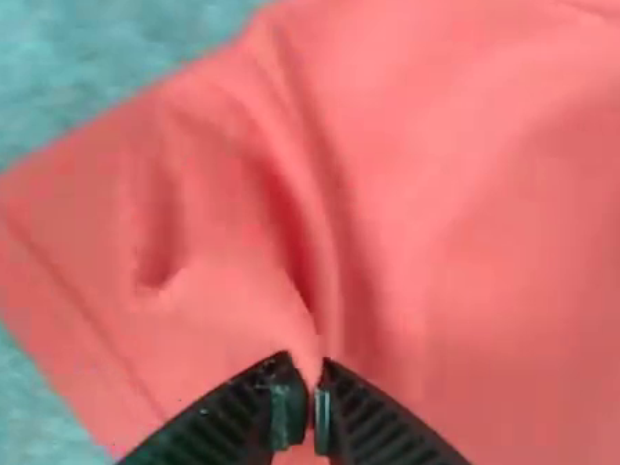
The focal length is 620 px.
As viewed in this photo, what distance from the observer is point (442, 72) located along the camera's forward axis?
145 millimetres

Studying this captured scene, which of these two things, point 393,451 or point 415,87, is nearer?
point 393,451

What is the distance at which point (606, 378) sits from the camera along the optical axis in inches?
6.42

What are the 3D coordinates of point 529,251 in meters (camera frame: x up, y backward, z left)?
(-0.005, -0.156, -0.056)

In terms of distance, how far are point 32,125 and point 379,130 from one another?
0.08 m

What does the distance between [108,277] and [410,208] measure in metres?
0.07

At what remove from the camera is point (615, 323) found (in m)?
0.16

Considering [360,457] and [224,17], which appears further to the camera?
[224,17]

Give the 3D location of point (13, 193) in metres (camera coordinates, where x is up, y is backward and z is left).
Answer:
(0.009, -0.150, 0.068)

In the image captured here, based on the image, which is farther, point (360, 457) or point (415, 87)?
point (415, 87)

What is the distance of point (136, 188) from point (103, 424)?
0.06 meters

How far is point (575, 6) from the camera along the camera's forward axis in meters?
0.14

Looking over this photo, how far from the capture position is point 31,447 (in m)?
0.17

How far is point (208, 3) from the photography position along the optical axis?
14.5 cm

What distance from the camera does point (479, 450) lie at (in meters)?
0.16

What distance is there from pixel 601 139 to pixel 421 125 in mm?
45

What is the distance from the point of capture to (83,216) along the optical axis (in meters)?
0.15

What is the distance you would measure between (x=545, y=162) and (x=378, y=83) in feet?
0.15

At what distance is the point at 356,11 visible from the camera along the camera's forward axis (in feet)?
0.46

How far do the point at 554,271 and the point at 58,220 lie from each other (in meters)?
0.12

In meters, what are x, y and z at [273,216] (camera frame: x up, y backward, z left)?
(0.004, -0.147, 0.009)
